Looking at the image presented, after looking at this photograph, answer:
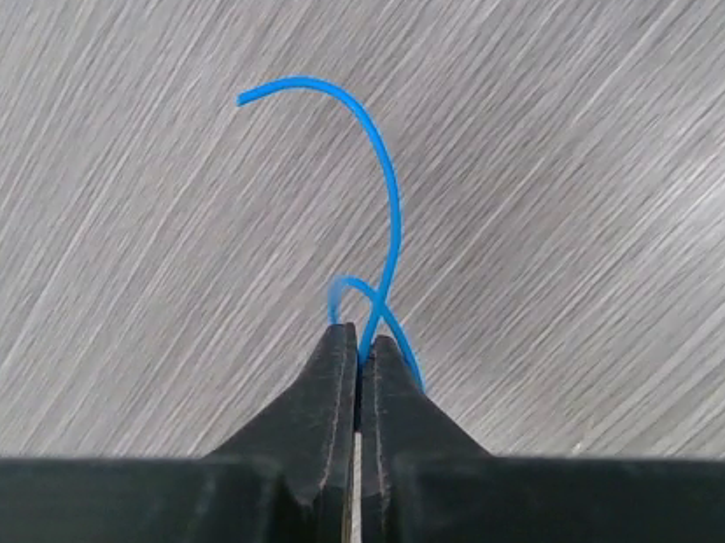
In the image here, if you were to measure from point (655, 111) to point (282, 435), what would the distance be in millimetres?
165

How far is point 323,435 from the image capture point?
0.090 meters

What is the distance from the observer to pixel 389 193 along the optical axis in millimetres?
233

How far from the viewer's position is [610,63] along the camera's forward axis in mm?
205

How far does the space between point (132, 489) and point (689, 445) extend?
0.711ft

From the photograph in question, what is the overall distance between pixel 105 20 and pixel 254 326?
0.133 meters

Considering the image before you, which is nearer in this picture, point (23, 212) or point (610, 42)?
point (610, 42)

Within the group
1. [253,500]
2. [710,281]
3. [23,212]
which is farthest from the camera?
[23,212]

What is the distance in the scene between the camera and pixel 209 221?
10.39 inches

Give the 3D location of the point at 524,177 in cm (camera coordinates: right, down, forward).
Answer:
(5.2, -3.0, 21.9)

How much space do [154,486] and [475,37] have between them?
8.20 inches

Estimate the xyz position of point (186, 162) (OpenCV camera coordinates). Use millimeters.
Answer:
(-68, -42, 264)

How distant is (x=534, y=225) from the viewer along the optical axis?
0.723ft

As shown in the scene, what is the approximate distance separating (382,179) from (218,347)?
3.74 inches

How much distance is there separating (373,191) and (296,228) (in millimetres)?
33

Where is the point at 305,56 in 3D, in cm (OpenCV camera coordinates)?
(-2.0, -7.5, 24.0)

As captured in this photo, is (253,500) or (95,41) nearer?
(253,500)

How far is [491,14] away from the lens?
21.6 cm

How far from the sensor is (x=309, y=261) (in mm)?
251

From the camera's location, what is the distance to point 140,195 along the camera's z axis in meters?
0.274

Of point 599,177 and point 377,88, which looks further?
point 377,88

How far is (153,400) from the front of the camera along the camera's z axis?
286 millimetres

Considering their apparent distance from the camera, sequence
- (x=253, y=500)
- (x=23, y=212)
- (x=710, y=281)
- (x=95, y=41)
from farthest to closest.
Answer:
(x=23, y=212), (x=95, y=41), (x=710, y=281), (x=253, y=500)
